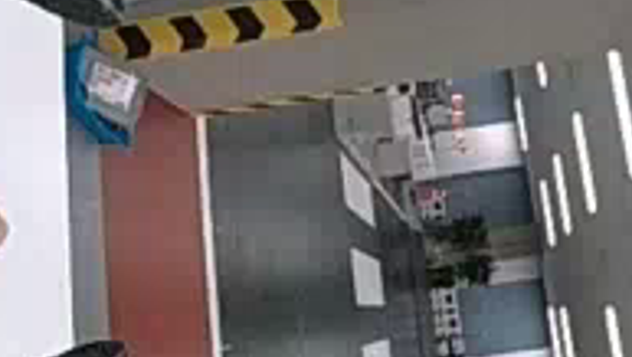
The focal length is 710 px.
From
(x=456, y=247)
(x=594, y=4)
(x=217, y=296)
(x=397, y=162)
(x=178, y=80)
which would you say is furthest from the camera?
(x=456, y=247)

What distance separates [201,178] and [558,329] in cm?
1018.5

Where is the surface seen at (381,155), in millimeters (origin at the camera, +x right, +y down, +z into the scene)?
(812, -275, 8557)

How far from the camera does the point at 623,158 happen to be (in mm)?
6676

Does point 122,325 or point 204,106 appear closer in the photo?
point 122,325

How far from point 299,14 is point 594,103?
611.8cm

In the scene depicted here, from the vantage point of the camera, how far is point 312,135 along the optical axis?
18.945 feet

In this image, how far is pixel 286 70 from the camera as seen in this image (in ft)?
8.761

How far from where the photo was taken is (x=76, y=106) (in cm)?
215.1

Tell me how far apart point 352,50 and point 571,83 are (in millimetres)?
6848

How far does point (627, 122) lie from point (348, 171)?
272.7 cm

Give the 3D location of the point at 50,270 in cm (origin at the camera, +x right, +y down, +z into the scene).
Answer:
(-19.0, 6.7, 54.1)

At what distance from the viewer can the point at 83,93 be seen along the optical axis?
2.151 meters

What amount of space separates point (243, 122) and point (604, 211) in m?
5.462

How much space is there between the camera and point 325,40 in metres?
2.425

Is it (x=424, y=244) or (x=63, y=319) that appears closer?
(x=63, y=319)

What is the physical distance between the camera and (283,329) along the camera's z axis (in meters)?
4.132

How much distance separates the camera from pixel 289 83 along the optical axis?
2800 millimetres

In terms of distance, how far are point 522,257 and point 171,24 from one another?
433.51 inches

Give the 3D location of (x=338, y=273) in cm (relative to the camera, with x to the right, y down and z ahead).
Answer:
(21.3, 80.8, 606.7)

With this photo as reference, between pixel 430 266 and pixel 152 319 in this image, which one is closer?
pixel 152 319

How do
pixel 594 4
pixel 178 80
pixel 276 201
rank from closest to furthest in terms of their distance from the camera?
1. pixel 594 4
2. pixel 178 80
3. pixel 276 201

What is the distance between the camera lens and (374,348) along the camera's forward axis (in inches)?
287.36
